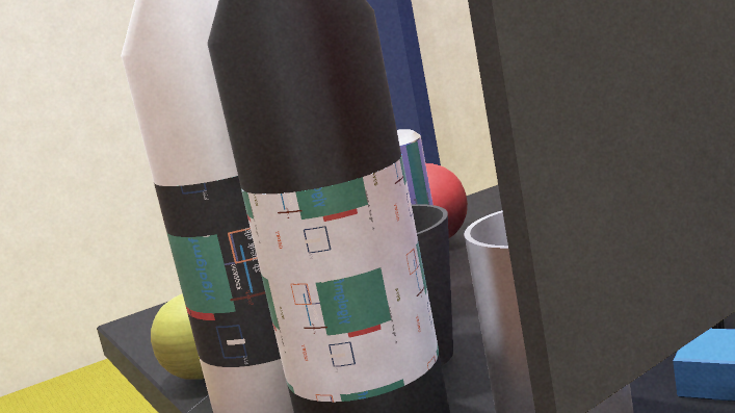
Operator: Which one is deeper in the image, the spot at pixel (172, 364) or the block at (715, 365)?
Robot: the spot at pixel (172, 364)
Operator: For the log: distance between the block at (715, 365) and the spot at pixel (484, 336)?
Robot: 12.3 centimetres
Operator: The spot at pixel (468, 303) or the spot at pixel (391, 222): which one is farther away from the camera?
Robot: the spot at pixel (468, 303)
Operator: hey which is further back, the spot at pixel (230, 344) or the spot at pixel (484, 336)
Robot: the spot at pixel (230, 344)
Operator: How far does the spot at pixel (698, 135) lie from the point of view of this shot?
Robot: 26.5 centimetres
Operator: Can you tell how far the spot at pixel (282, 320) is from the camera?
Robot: 47.6 centimetres
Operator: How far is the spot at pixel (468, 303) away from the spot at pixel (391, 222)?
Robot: 23.5 centimetres
